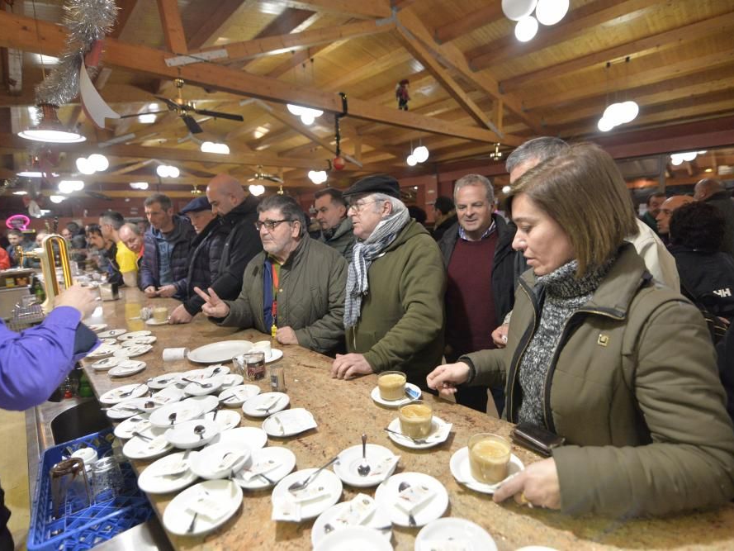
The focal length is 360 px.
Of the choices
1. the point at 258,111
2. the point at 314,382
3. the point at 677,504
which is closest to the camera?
the point at 677,504

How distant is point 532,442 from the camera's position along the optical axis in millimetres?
1057

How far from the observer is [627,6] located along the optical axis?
4.03 metres

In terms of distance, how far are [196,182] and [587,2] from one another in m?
13.0

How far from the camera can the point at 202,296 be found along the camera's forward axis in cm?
247

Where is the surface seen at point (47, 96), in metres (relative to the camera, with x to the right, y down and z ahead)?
(-2.36, -1.33, 2.78)

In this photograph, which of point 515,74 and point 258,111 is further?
point 258,111

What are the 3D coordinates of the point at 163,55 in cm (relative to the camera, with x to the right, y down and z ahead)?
(-197, -214, 362)

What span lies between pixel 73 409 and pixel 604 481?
267 centimetres

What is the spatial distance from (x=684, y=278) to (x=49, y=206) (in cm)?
2011

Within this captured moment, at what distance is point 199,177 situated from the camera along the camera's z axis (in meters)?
14.4

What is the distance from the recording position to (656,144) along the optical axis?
23.7 feet

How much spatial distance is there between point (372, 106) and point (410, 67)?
37.9 inches

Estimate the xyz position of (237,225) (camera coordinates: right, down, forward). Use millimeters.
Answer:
(-1138, -444, 3254)

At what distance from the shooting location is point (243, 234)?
3165 mm

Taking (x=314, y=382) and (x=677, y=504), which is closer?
(x=677, y=504)

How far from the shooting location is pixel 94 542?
1.23m

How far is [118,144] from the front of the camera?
815cm

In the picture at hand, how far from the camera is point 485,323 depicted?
242 centimetres

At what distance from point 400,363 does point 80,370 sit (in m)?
2.16

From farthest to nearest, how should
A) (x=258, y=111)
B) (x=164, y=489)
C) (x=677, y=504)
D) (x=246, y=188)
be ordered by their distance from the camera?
(x=246, y=188), (x=258, y=111), (x=164, y=489), (x=677, y=504)

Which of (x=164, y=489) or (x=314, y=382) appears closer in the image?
(x=164, y=489)

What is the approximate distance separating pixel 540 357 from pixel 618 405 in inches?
9.4
